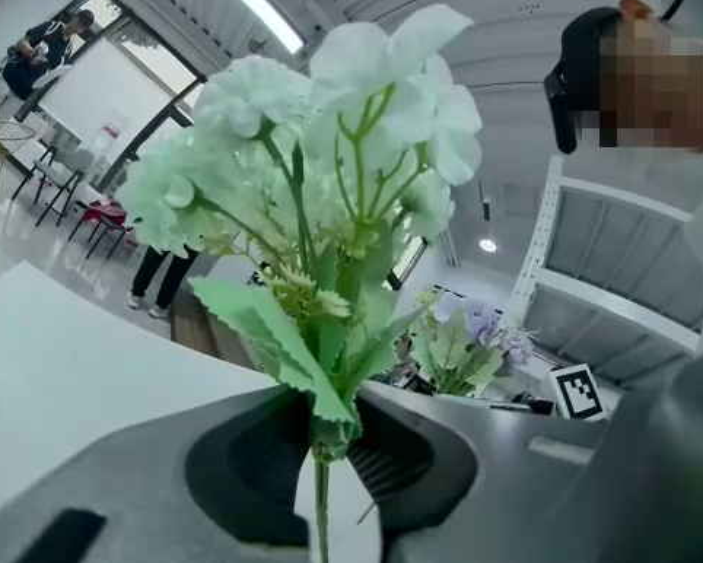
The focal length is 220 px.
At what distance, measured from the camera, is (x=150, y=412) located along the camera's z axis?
0.199 meters

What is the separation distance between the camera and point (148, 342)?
0.306 m

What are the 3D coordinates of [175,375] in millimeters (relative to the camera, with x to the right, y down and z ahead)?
(-305, 173, 300)

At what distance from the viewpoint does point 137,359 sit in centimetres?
25.1

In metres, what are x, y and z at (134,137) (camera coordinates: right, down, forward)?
(-2.763, -1.918, 1.720)

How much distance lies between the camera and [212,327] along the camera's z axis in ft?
6.146

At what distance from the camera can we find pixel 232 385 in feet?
1.345

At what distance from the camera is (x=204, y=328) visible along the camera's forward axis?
188.1cm

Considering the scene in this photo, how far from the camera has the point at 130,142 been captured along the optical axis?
1.700m

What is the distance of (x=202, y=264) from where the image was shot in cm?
243.2

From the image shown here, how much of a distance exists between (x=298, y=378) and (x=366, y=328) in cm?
3.8

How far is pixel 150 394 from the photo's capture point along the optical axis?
222 millimetres

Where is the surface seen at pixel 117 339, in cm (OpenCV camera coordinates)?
(-38.4, 10.2, 24.0)

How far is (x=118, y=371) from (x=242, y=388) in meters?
0.267
